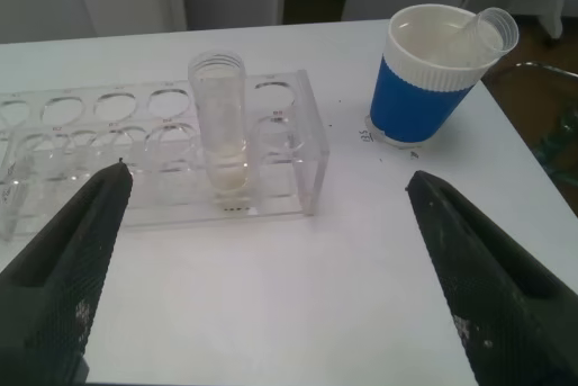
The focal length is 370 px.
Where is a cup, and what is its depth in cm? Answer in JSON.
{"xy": [423, 88], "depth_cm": 25.7}
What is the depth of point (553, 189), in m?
0.292
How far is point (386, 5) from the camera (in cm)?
131.1
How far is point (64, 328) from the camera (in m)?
0.078
